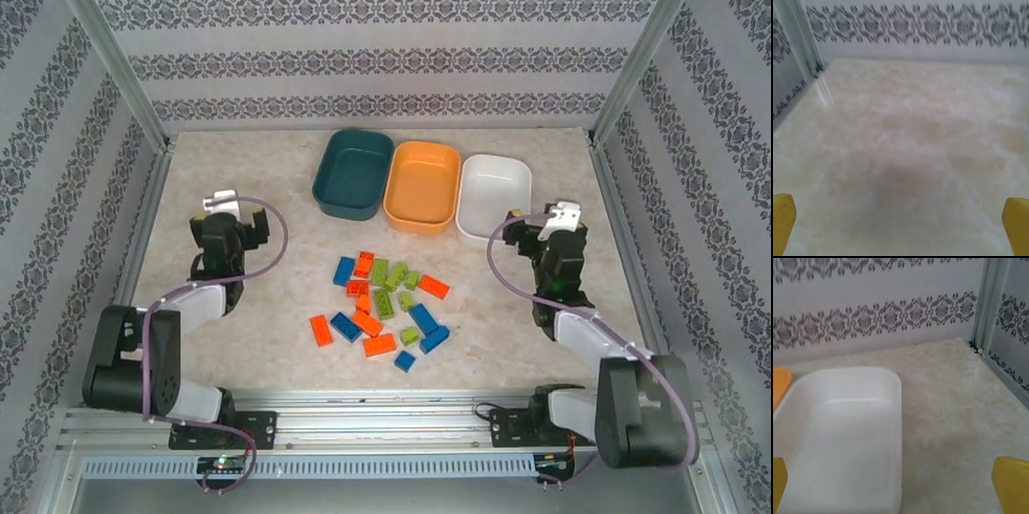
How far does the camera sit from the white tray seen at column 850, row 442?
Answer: 11.6 inches
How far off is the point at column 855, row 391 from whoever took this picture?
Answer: 13.8 inches
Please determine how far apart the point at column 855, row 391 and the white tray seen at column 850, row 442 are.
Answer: 3.6 inches
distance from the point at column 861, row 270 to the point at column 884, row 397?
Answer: 10.0 inches
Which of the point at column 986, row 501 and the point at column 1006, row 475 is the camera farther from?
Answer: The point at column 986, row 501
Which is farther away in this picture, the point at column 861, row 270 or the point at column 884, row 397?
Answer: The point at column 861, row 270
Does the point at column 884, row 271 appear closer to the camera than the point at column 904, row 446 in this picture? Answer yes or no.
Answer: No
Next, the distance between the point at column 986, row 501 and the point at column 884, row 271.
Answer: 16.4 inches
